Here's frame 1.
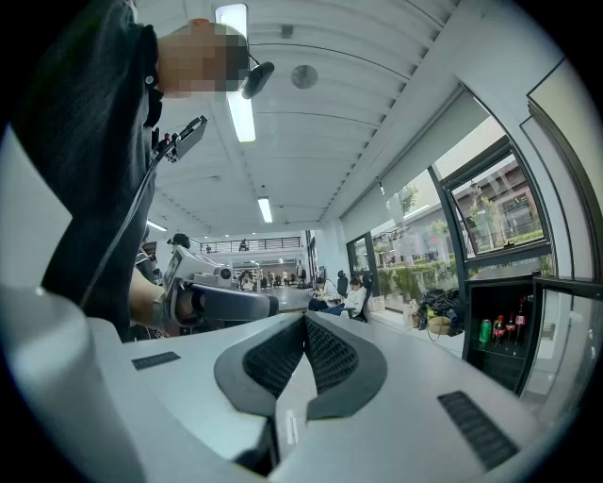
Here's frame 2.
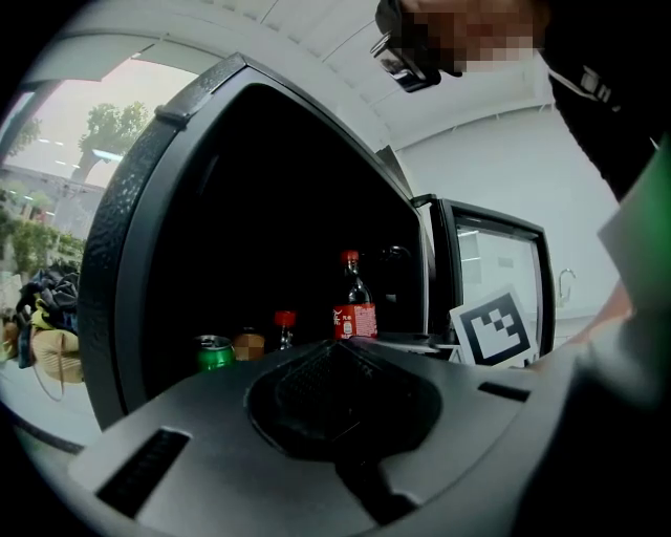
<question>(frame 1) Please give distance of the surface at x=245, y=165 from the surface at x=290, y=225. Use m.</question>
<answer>2.23 meters</answer>
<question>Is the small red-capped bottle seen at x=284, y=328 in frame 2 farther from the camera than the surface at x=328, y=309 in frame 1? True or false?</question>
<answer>false</answer>
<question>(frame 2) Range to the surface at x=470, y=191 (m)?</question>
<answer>1.15 meters</answer>
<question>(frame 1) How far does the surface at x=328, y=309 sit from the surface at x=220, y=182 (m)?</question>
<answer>2.87 meters</answer>
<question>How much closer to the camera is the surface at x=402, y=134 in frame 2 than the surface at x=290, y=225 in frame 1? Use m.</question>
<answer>2.39 meters</answer>
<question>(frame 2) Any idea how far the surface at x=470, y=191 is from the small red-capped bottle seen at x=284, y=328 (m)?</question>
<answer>1.81 meters</answer>
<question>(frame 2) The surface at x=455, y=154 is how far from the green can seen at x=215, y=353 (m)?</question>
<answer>2.22 meters</answer>
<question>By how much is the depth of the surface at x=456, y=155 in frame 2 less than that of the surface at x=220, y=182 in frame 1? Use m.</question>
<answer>0.95 meters</answer>
